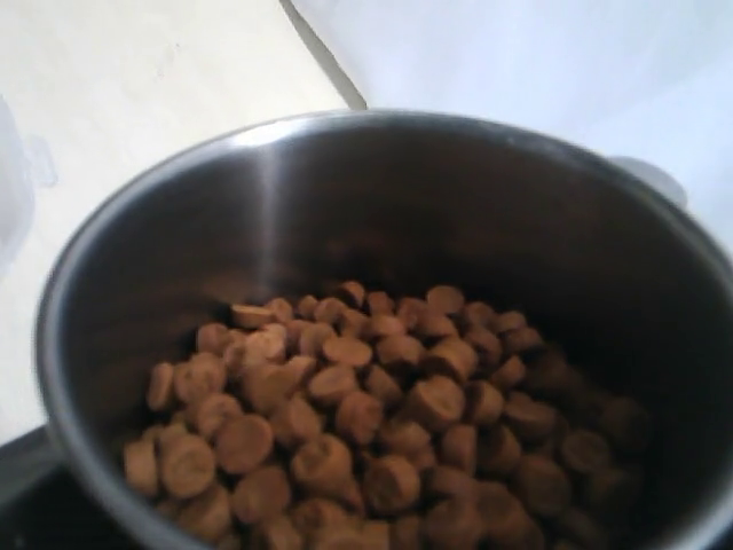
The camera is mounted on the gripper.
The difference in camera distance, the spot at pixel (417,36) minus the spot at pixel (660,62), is ten centimetres.
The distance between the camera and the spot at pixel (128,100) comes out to thirty-nine centimetres.
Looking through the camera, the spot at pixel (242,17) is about fifty centimetres away.
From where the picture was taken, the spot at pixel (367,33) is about fifty centimetres away.
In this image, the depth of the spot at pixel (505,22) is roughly forty-two centimetres.
